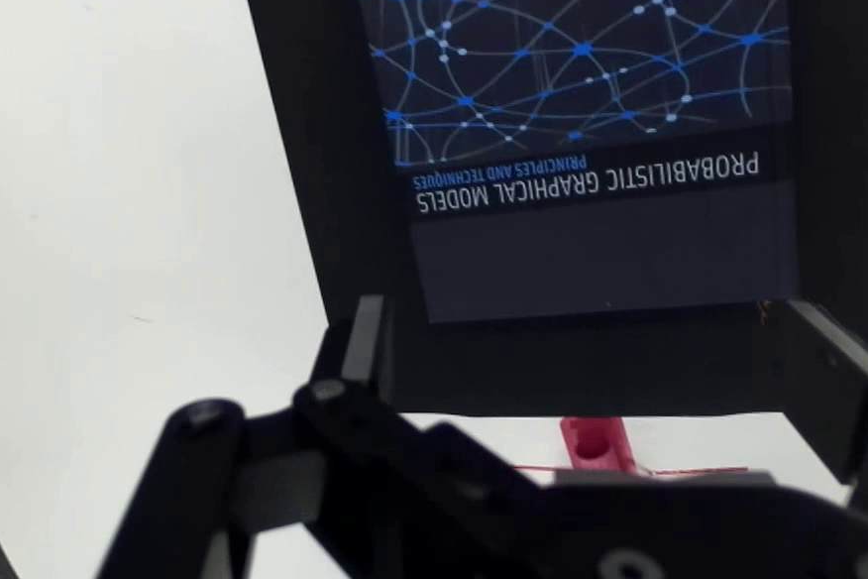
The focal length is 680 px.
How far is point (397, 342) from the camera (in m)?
0.494
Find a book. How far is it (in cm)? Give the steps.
Location: (576, 13)
Opposite edges: (382, 105), (789, 82)
Apparent span = √((789 − 382)² + (105 − 82)²) = 408 px
Physical span ≈ 21.1 cm
Distance = focal length × physical span ÷ apparent span = 680 × 21.1 ÷ 408 = 35.2 cm
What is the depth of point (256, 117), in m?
0.458
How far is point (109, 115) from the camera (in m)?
0.485
